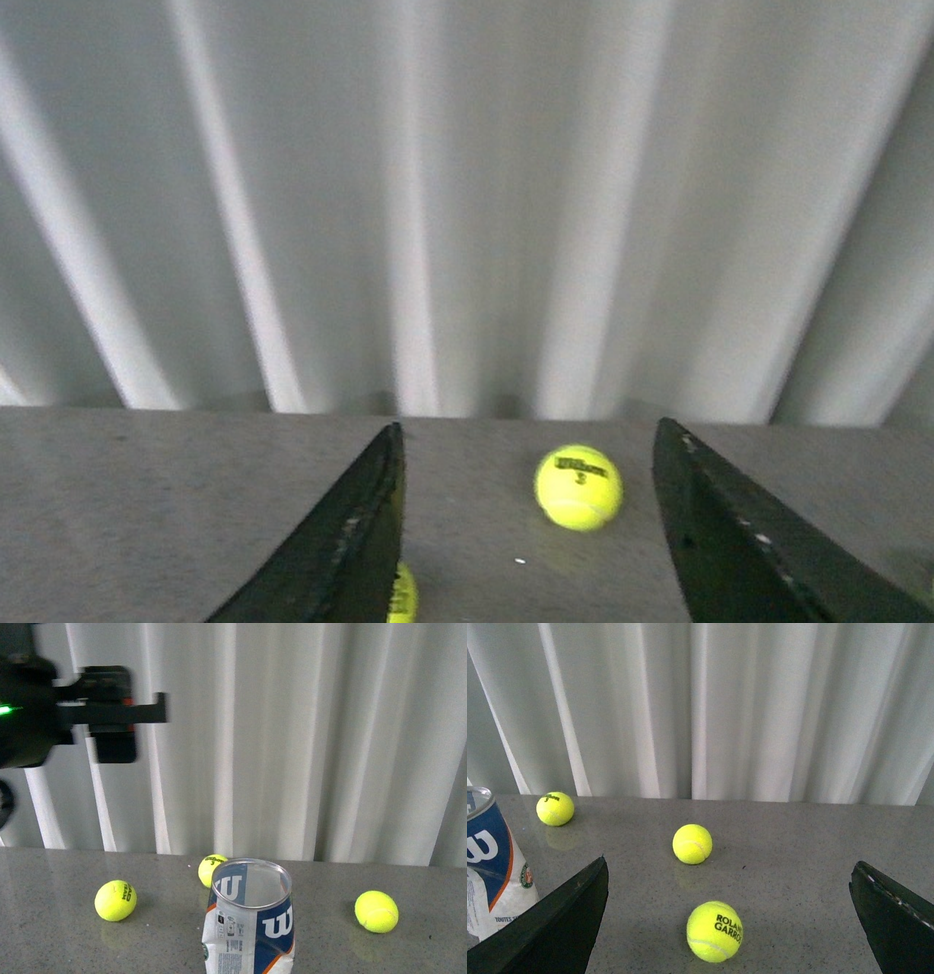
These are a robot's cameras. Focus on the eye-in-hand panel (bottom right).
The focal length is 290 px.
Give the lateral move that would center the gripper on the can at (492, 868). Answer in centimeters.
left 19.4

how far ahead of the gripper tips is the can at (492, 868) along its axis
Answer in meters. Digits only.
0.116

